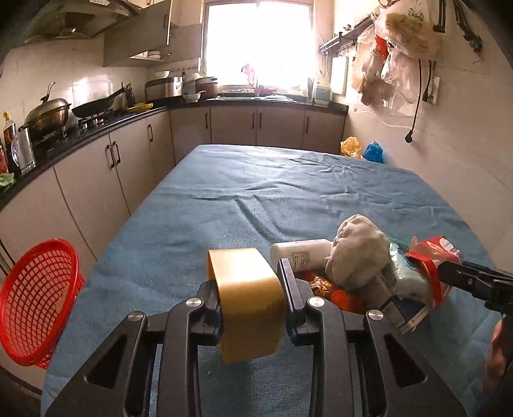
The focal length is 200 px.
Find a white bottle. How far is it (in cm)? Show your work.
Location: (301, 252)
Endpoints: (300, 240), (302, 272)
Span in the image = √((302 - 300)² + (272 - 240)²) = 32 px
True span ≈ 3.0 cm
Distance from the camera = focal length · true span / span in the image = 200 · 3.0 / 32 = 18.8 cm
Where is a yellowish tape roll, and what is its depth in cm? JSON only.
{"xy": [247, 308], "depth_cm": 8.1}
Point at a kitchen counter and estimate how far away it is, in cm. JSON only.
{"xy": [97, 131], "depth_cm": 65.7}
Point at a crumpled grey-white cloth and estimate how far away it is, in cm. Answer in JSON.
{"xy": [356, 253], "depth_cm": 13.8}
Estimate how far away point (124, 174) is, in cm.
94.2
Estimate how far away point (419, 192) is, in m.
0.37
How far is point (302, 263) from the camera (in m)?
0.17
